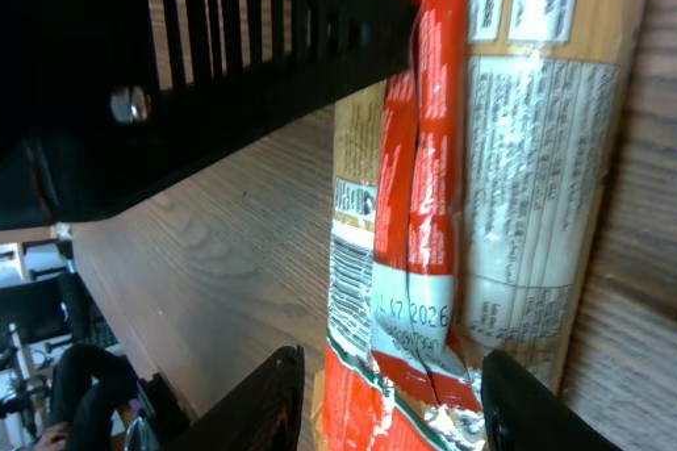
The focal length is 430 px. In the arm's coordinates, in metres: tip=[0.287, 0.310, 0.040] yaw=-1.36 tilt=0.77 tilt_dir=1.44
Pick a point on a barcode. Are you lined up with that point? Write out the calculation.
Barcode: pixel (351, 257)
Where the gripper would land if lowered vertically: (423, 354)
Offset right in the picture ≈ -0.040 m
Offset up in the picture ≈ 0.013 m
Picture right, in the arm's axes = (cos(yaw), sin(yaw)) = (cos(-1.36), sin(-1.36)) = (0.209, -0.978)
Picture up, in the arm's axes = (-sin(yaw), cos(yaw)) = (0.978, 0.209)
Move = offset right * picture right + offset up * picture up = -0.040 * (0.209, -0.978) + 0.013 * (0.978, 0.209) = (0.004, 0.042) m
Goal = tip + move = (0.287, 0.310) + (0.004, 0.042) = (0.291, 0.352) m
Length of the move = sqrt(0.004^2 + 0.042^2) = 0.042 m
Lined up (within 0.02 m)? 0.042 >= 0.02, so no
